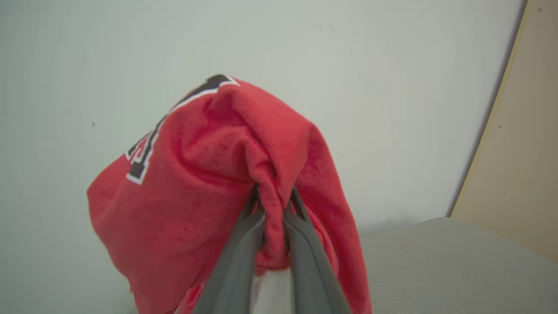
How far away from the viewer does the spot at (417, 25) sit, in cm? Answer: 50.4 cm.
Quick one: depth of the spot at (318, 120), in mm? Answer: 486 mm.
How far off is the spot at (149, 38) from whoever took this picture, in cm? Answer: 32.3 cm.
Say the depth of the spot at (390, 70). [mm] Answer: 518 mm.
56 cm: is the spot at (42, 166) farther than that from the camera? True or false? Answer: False.
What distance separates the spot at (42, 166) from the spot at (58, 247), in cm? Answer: 15.5 cm.
